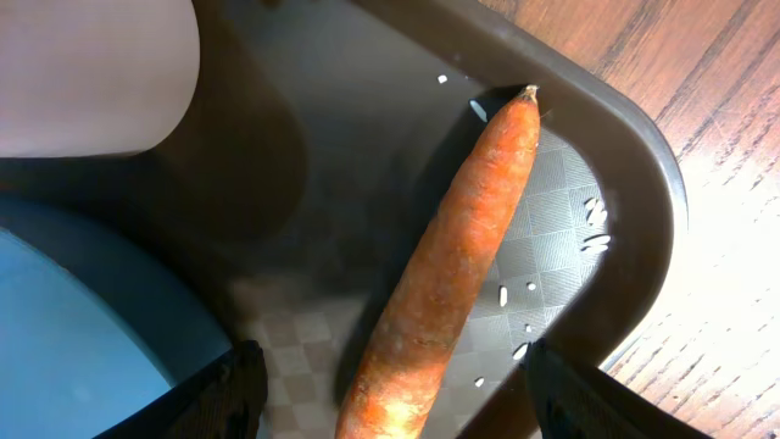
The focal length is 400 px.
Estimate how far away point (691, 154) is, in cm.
11.2
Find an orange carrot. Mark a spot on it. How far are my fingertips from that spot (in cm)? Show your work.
Where the fingertips would meet: at (388, 360), depth ≈ 9.5 cm
Orange carrot: at (407, 354), depth ≈ 11.2 cm
Ahead = object depth - fingertip depth = 11.2 - 9.5 = 1.7 cm
Right of the fingertips ≈ 0.5 cm
Down from the fingertips ≈ 0.4 cm
Straight-line distance = √(ahead² + right² + down²) = √(1.7² + 0.5² + 0.4²) = 1.8 cm
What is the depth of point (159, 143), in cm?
13.3
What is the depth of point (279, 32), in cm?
11.8
